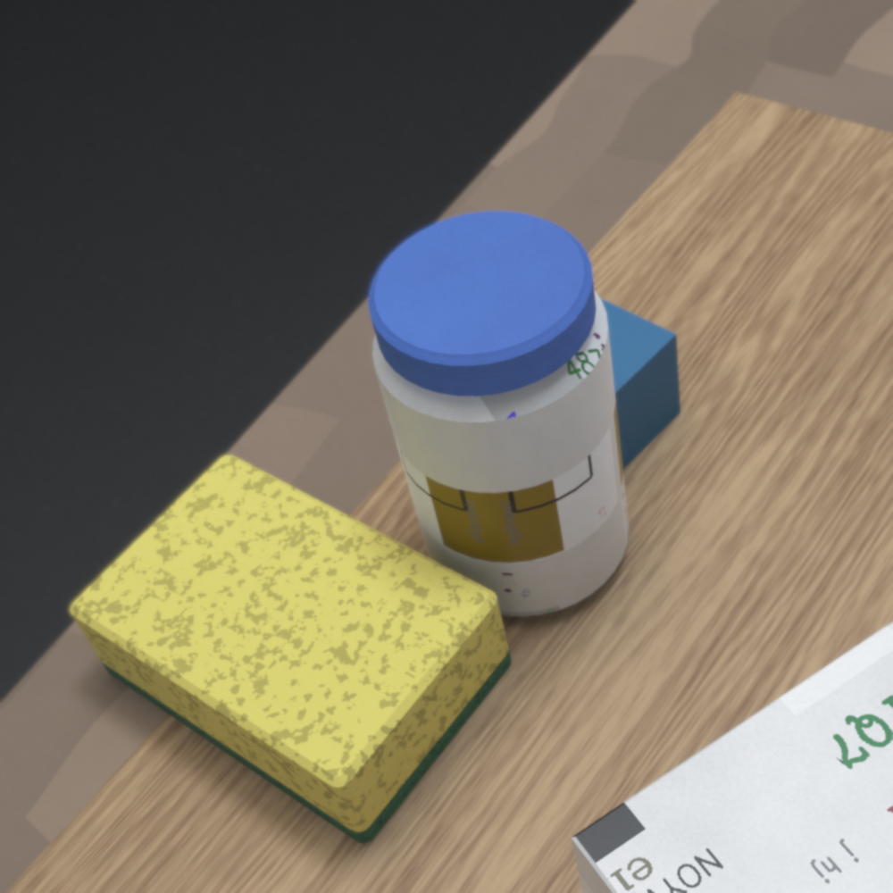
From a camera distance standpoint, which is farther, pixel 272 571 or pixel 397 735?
pixel 272 571

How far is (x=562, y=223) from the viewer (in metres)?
0.545

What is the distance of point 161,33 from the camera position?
2295mm

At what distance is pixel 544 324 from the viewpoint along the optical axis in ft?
1.127

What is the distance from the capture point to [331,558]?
405 millimetres

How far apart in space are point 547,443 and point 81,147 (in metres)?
1.895

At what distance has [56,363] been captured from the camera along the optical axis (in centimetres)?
178.2

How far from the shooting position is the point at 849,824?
30.9 centimetres

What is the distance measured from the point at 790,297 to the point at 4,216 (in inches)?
68.14

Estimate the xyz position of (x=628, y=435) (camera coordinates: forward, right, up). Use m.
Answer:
(0.448, 0.059, 0.004)

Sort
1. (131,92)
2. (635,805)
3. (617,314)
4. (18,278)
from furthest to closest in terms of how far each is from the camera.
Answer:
(131,92)
(18,278)
(617,314)
(635,805)

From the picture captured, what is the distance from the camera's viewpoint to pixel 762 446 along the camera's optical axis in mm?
453

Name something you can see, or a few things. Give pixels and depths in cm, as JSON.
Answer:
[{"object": "jar", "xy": [504, 405], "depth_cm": 35.2}]

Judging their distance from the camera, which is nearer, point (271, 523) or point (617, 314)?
point (271, 523)

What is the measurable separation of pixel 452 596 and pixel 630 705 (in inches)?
2.41

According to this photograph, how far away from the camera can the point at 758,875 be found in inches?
11.98

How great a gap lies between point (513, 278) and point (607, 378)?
3.9 cm

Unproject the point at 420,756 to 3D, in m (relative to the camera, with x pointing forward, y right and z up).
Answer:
(0.386, -0.007, -0.087)
